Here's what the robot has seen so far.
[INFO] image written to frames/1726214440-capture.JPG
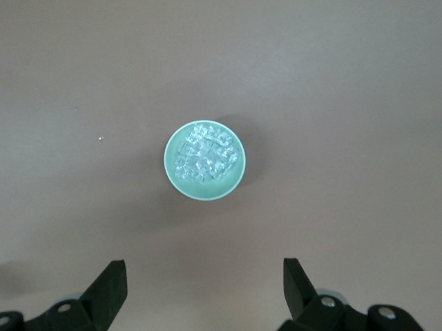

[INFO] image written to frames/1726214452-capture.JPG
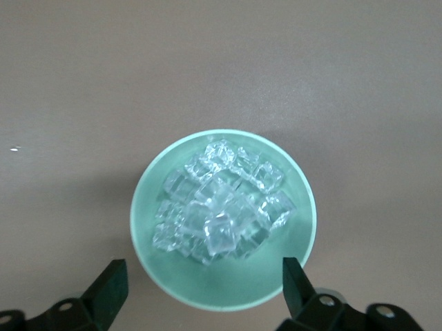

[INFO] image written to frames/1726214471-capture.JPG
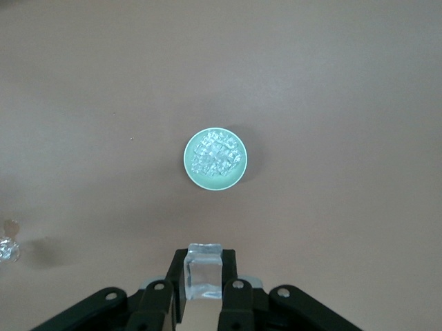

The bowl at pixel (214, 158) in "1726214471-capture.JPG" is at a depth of 0.585 m.
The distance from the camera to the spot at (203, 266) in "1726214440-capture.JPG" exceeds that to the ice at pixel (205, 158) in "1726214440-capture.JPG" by 0.081 m.
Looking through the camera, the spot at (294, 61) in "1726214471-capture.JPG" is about 0.569 m away.
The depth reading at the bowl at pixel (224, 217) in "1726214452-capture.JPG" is 0.215 m.
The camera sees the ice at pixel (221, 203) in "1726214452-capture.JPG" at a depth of 0.214 m.
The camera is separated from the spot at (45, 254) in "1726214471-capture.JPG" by 0.678 m.
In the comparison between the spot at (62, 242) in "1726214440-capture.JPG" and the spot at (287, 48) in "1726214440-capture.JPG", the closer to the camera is the spot at (287, 48) in "1726214440-capture.JPG".
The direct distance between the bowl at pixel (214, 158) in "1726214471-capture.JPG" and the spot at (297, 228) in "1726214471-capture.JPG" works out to 0.259 m.
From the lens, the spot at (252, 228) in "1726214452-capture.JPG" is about 0.217 m away.
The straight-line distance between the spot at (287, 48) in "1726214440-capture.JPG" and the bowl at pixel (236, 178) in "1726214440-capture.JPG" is 0.231 m.
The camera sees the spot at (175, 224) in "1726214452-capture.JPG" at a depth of 0.216 m.
